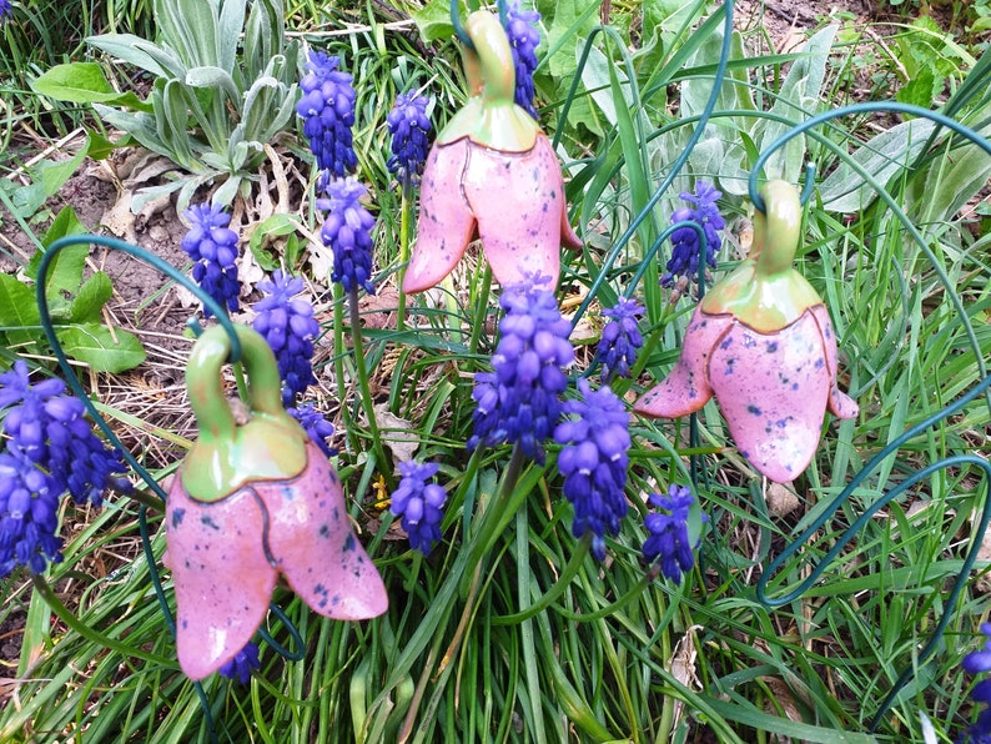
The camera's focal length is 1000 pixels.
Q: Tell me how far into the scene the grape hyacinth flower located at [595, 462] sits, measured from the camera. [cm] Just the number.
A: 24.8
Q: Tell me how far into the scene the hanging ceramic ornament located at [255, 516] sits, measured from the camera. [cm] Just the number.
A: 22.7
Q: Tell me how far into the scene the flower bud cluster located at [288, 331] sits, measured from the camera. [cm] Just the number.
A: 30.5
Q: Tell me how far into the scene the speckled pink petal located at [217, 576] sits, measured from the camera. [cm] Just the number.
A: 23.2
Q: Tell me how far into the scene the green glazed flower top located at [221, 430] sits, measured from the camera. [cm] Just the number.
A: 22.6
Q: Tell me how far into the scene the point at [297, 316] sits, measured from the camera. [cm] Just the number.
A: 30.5
